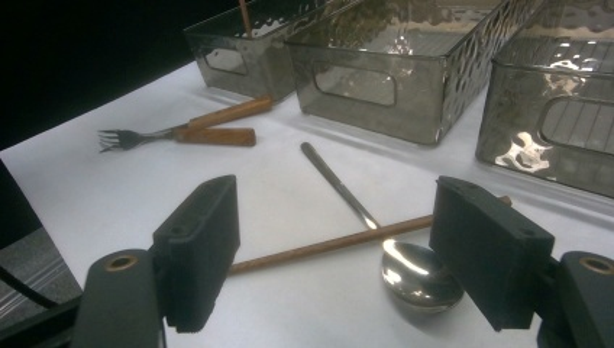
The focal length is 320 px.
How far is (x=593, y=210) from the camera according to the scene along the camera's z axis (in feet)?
0.616

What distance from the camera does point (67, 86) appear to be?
2.334ft

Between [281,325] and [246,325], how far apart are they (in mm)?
20

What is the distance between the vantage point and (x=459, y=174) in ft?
0.756

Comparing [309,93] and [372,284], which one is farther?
[309,93]

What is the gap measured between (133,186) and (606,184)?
35.5 centimetres

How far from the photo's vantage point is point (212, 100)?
40.8 centimetres

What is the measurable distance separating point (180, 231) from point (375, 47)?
40.7 centimetres

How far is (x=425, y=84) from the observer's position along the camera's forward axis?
224 mm

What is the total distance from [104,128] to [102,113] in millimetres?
52

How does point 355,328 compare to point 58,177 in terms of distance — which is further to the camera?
point 58,177

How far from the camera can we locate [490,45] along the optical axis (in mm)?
275

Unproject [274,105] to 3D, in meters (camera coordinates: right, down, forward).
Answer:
(-0.037, -0.080, 0.366)

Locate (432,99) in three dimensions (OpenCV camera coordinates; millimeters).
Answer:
(92, -55, 230)

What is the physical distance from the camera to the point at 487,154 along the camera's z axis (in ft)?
0.738

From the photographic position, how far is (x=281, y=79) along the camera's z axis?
1.174ft

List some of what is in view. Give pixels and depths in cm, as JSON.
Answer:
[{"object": "chopstick", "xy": [326, 247], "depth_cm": 19.9}, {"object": "spoon bowl", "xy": [422, 277], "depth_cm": 15.9}]

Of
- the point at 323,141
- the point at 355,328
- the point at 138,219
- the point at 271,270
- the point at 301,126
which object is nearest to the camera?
the point at 355,328
